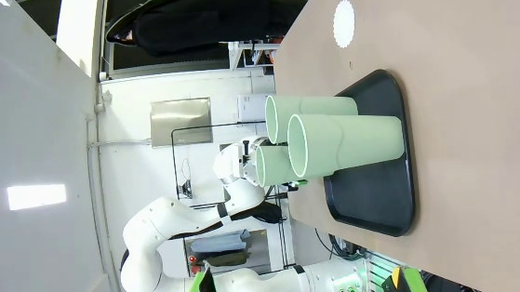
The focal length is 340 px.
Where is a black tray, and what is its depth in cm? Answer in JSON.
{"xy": [368, 197], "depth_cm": 61.1}
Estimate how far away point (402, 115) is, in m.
0.465
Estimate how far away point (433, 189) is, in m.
0.433
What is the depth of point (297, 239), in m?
4.339
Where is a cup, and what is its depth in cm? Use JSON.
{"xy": [327, 144], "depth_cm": 42.9}
